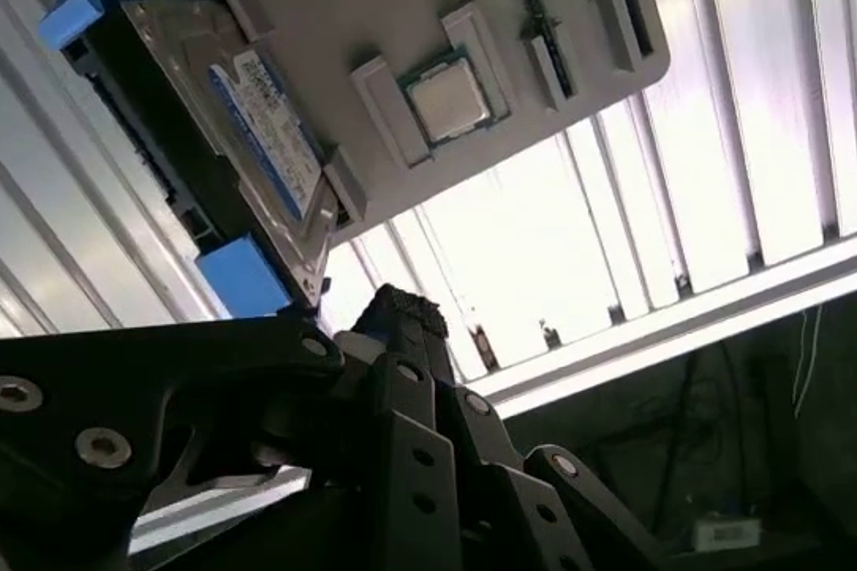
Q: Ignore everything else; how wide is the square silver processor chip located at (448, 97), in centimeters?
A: To fit around the square silver processor chip located at (448, 97), the fingers should spread 3.1 centimeters.
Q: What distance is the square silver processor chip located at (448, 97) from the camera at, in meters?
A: The z-distance from the camera to the square silver processor chip located at (448, 97) is 0.300 meters.
